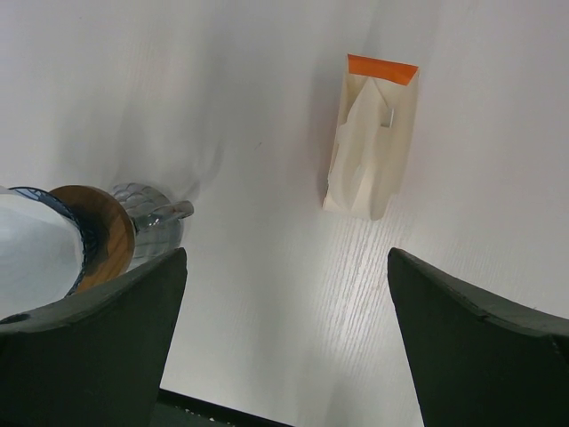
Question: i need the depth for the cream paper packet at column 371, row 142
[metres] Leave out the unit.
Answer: 0.309

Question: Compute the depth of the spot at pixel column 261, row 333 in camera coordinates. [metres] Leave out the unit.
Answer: 0.407

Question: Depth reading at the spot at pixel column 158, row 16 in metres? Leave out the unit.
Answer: 0.391

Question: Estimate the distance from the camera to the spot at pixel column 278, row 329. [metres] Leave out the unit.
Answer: 0.405

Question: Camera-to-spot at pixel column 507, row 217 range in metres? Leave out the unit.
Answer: 0.376

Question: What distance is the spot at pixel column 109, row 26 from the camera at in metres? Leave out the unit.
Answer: 0.396

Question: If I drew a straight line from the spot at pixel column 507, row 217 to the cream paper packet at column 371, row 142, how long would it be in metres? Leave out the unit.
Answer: 0.190

